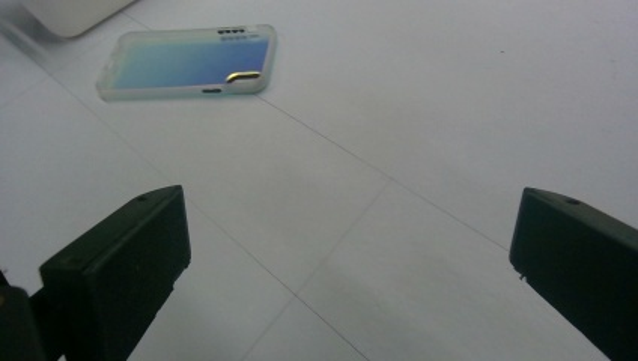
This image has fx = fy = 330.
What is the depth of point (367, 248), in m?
0.191
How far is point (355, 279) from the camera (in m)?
0.184
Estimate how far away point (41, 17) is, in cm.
29.2
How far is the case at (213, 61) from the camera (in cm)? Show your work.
True size: about 14.8 cm
Opposite edges: (104, 68), (273, 58)
Apparent size = sqrt((273 - 104)^2 + (68 - 58)^2) = 169 px
Depth = focal length * true size / apparent size = 330 * 14.8 / 169 = 28.9 cm
